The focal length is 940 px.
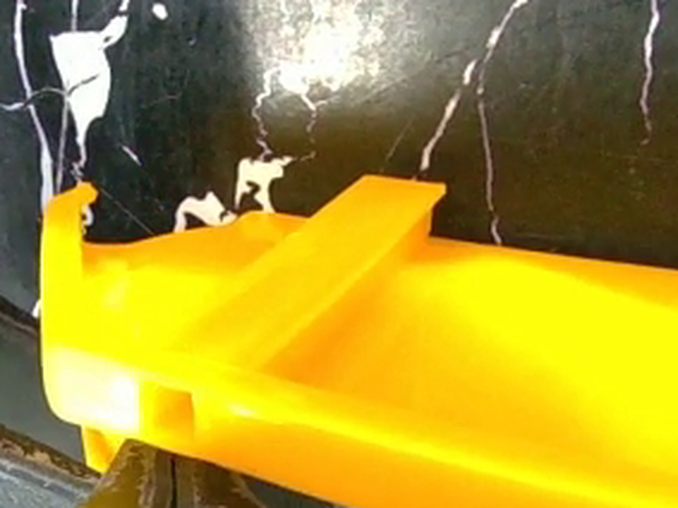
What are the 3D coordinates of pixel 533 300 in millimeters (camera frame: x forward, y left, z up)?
(130, -25, -6)

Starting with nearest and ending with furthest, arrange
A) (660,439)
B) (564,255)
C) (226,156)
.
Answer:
1. (660,439)
2. (564,255)
3. (226,156)

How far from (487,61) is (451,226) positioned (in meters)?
0.028

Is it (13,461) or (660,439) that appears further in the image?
(13,461)

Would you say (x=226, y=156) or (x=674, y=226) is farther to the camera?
(x=226, y=156)

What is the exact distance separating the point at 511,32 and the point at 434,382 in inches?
2.51

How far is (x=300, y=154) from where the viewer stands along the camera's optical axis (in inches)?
6.72

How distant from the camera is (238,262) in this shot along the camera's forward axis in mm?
146

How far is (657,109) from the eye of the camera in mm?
146

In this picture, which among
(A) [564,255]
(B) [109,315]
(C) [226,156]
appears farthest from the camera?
(C) [226,156]

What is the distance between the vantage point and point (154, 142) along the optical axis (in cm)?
18.2

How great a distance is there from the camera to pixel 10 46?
0.187m

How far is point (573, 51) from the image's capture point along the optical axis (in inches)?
5.80

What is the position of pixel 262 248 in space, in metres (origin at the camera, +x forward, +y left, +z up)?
(0.157, 0.013, 0.001)

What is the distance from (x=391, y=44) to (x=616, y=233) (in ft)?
0.152

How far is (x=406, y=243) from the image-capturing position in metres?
0.141

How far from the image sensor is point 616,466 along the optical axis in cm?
8.4

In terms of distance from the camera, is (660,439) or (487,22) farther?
(487,22)

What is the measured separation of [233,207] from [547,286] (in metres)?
0.068

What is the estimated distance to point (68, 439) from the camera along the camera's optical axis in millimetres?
180

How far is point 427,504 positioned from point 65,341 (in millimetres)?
46

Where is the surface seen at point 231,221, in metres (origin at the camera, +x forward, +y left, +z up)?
(0.180, 0.021, 0.006)
